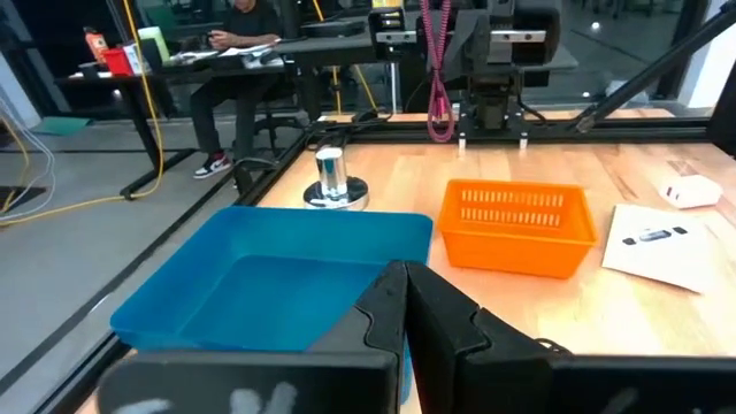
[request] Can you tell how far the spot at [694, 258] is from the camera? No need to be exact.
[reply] 37 cm.
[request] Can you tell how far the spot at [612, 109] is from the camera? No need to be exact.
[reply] 62 cm.
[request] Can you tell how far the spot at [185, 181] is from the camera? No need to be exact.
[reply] 261 cm.
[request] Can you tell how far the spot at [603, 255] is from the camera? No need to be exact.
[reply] 41 cm.
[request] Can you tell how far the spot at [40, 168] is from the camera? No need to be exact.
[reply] 308 cm.
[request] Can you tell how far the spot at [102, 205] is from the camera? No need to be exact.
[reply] 242 cm.
